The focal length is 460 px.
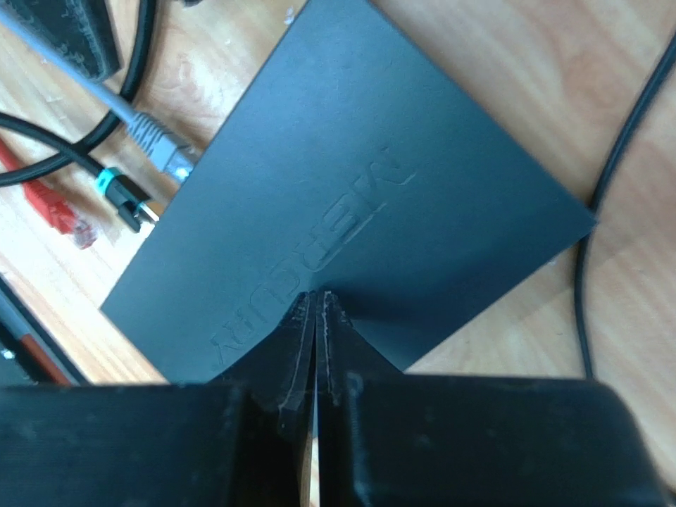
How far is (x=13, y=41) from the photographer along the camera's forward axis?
0.194 meters

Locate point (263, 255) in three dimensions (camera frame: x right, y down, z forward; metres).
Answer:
(-0.026, 0.001, 0.154)

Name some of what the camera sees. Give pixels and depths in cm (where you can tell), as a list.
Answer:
- red plug (62, 217): 20.5 cm
- thin black cord (605, 176)
- grey plug (157, 143): 16.6 cm
- black plug (120, 198): 17.8 cm

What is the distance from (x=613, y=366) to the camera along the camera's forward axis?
0.155 meters

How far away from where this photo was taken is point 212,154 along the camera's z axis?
14.9 centimetres

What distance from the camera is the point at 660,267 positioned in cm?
14.2

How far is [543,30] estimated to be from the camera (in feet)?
0.439

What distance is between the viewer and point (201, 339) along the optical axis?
17.3 centimetres

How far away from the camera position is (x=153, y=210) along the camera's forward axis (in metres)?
0.181

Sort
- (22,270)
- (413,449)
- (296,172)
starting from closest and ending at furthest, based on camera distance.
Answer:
(413,449) < (296,172) < (22,270)

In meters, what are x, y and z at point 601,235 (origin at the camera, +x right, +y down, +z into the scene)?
(0.082, -0.006, 0.145)

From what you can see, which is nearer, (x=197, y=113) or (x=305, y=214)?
(x=305, y=214)

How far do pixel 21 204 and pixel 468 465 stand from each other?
0.258 meters

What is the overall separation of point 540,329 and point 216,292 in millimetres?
115

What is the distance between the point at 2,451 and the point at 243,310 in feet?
0.438

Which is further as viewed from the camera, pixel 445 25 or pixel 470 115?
pixel 445 25

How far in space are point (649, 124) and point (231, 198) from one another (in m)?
0.128

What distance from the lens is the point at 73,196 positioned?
0.686 feet
